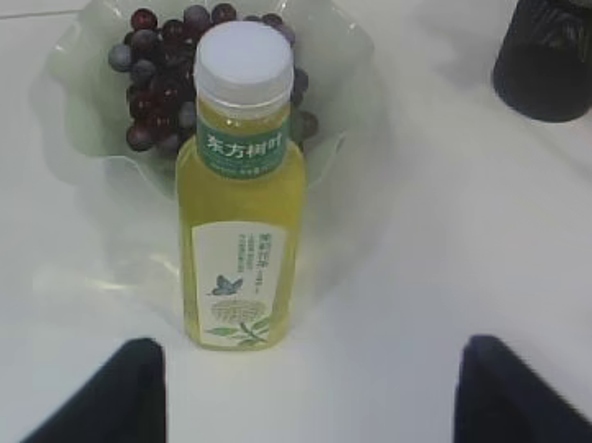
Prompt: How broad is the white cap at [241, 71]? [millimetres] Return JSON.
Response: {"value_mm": 39}

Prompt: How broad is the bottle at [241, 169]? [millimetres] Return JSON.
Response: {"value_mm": 59}

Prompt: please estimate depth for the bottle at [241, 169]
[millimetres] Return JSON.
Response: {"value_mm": 352}

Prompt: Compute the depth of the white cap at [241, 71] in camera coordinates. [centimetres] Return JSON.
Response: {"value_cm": 31.8}

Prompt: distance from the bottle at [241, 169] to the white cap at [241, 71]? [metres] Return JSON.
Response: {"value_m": 0.051}

